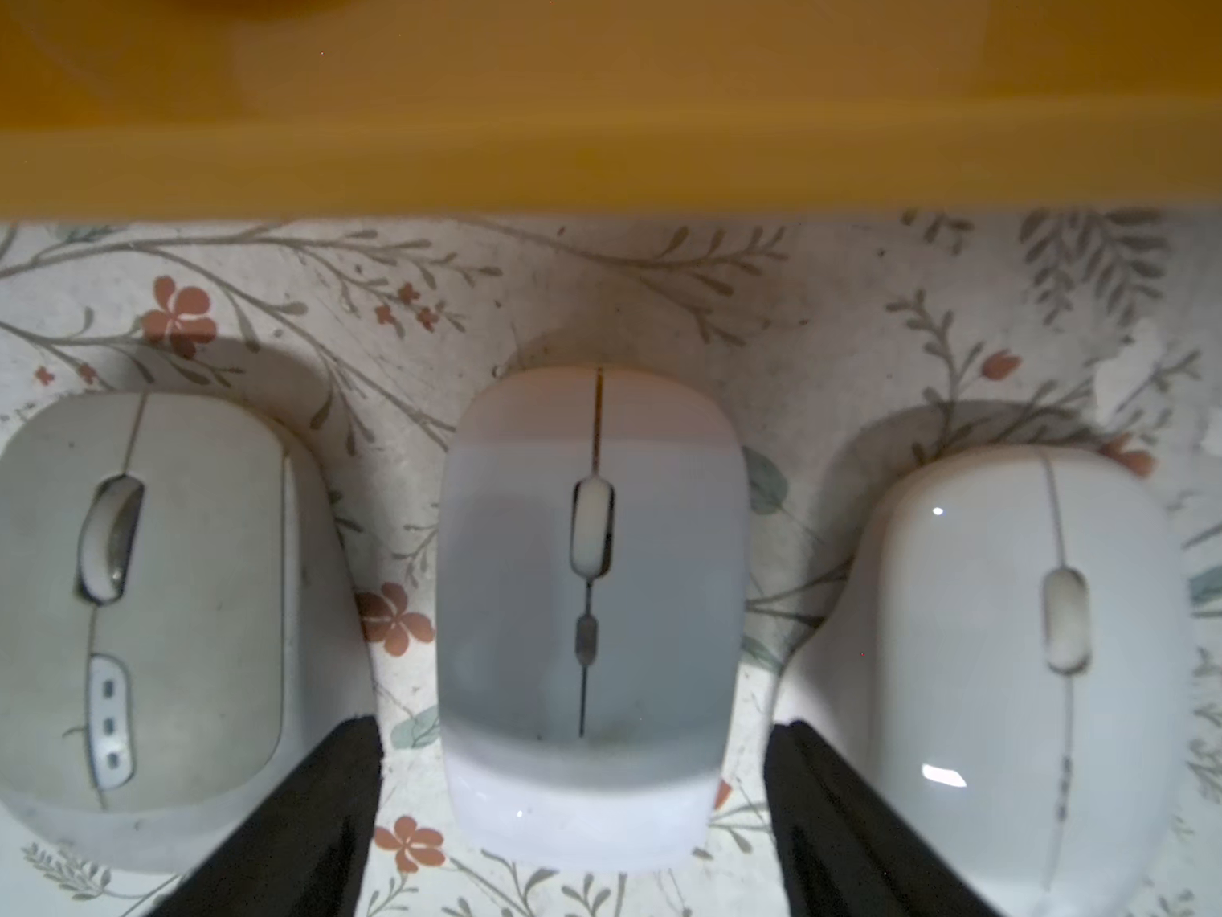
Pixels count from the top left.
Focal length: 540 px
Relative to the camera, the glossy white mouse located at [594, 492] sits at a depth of 0.09 m.
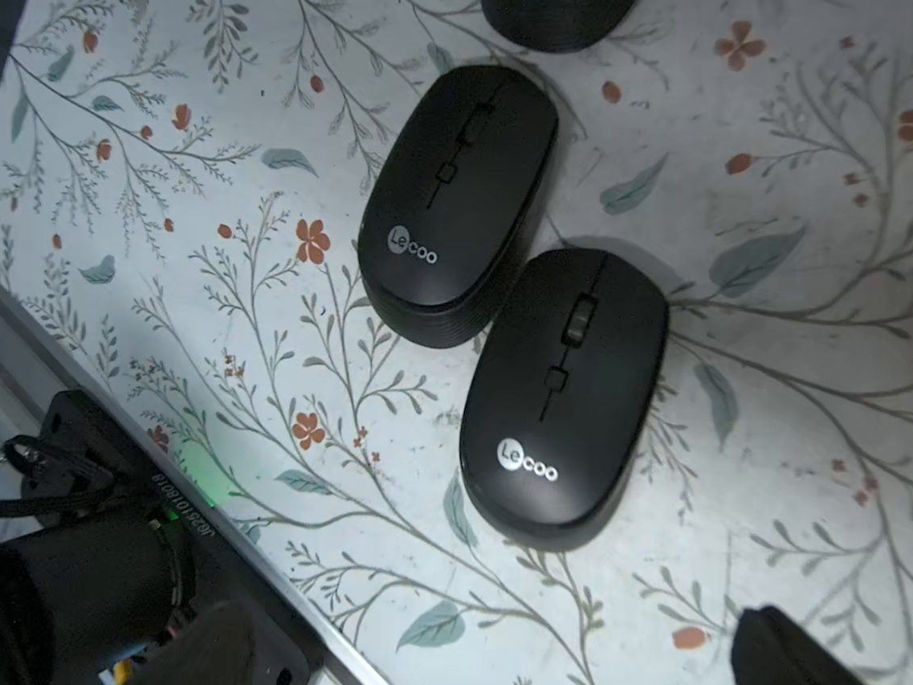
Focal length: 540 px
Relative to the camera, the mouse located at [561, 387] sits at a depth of 0.17 m.
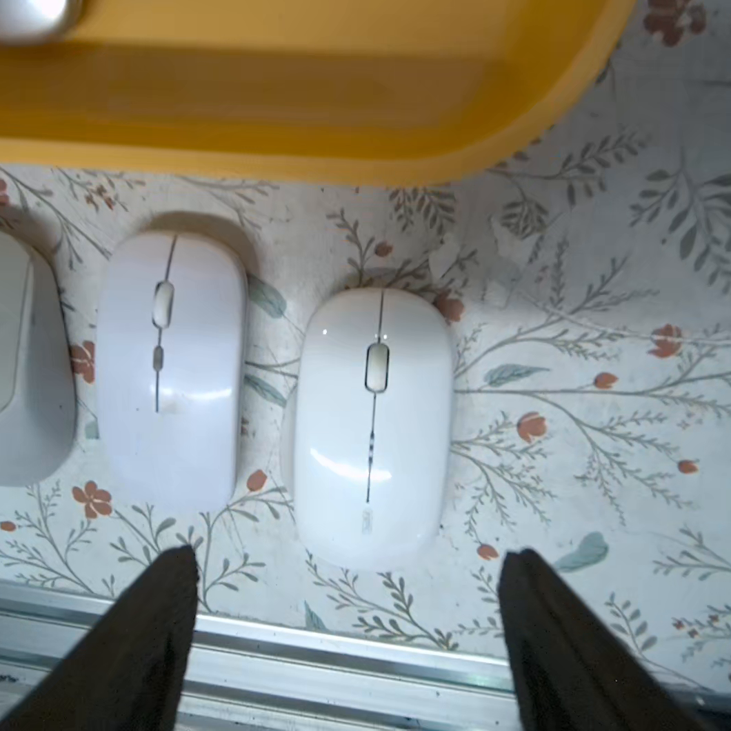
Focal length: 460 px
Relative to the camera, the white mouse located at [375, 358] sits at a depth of 0.17 m.
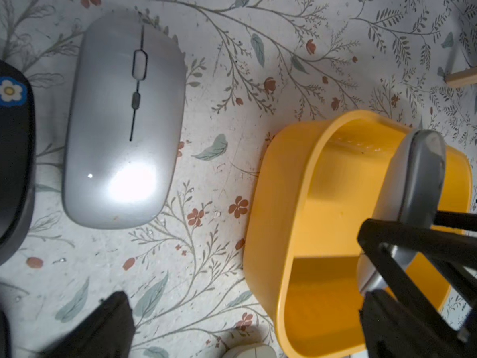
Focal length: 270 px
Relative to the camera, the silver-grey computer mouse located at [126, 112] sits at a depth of 0.14 m.
